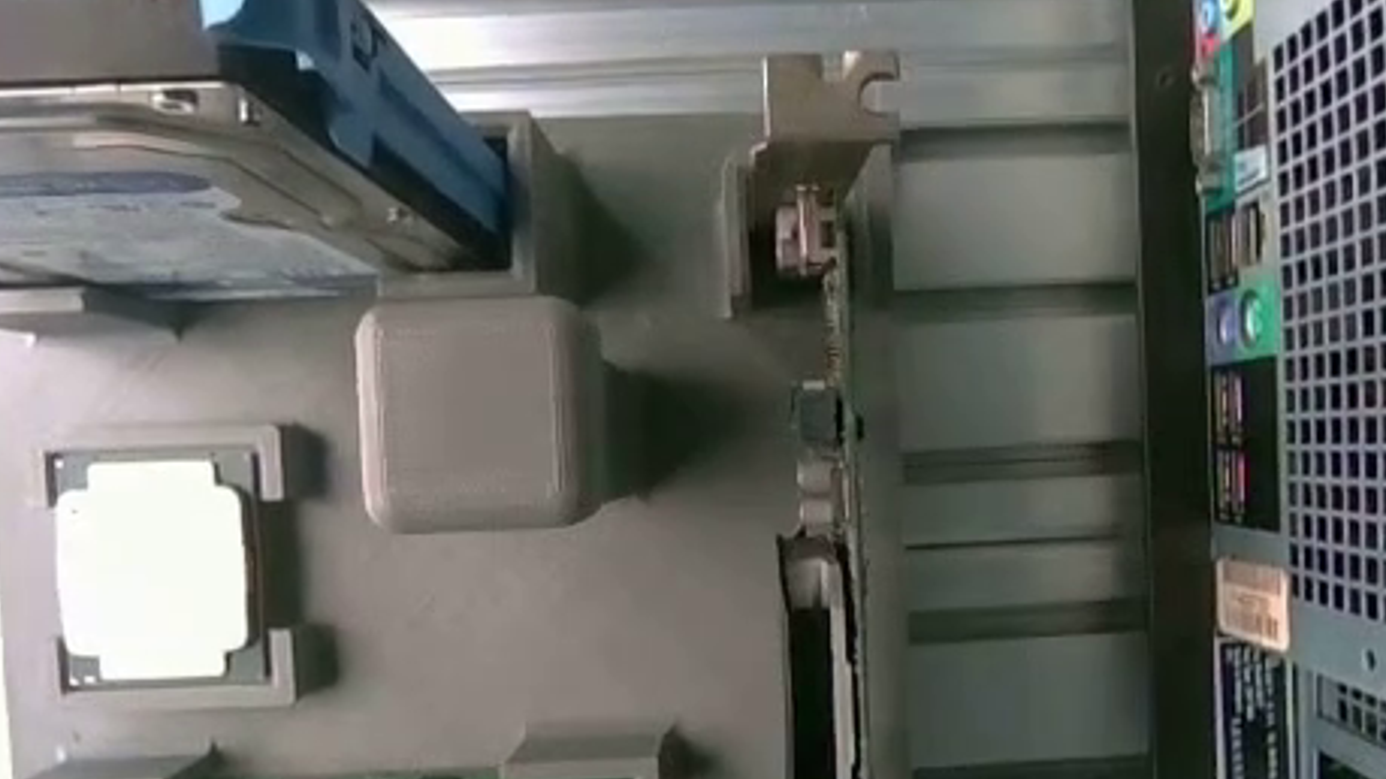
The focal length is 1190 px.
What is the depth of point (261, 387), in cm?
28.3
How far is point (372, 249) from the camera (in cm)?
22.5
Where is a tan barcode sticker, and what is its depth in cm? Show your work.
Position in the image: (1254, 596)
Endpoints: (1253, 566), (1253, 641)
Size in the image = 641 - 566 = 75 px
Real size ~ 1.7 cm
Depth = focal length * real size / size in the image = 1190 * 1.7 / 75 = 27.0 cm
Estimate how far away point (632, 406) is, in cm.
28.7
